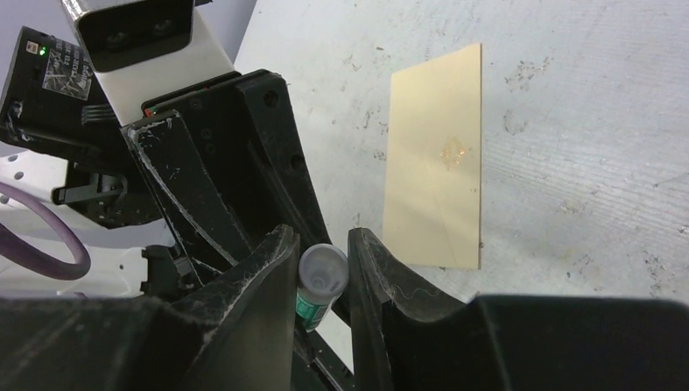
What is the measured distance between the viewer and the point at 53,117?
19.6 centimetres

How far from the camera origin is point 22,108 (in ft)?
0.61

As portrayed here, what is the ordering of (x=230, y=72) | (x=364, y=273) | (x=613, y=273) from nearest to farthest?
(x=364, y=273), (x=230, y=72), (x=613, y=273)

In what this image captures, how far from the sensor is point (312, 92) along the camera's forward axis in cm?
55.7

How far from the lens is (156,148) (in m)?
0.15

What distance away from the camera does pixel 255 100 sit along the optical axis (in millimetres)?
170

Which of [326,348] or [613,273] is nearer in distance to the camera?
[613,273]

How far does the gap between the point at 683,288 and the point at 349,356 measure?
30.0 cm

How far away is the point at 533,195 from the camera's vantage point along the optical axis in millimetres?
320

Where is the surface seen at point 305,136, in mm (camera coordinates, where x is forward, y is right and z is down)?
(550, -58, -86)

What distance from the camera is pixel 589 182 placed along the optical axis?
294mm

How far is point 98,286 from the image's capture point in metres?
0.48

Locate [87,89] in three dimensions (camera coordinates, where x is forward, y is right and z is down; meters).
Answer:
(0.202, -0.142, -0.058)

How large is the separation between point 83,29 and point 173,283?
1.619ft

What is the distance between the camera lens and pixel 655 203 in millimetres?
265

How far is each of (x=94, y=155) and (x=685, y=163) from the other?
0.39 metres

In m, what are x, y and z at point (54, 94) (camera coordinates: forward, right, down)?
(0.193, -0.154, -0.054)

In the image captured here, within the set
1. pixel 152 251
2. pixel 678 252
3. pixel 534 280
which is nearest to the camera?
pixel 678 252

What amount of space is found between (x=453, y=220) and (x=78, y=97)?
12.16 inches

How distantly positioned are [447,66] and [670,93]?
0.19m

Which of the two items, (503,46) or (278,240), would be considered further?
(503,46)

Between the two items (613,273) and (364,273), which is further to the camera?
(613,273)

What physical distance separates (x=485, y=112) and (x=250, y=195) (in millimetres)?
258
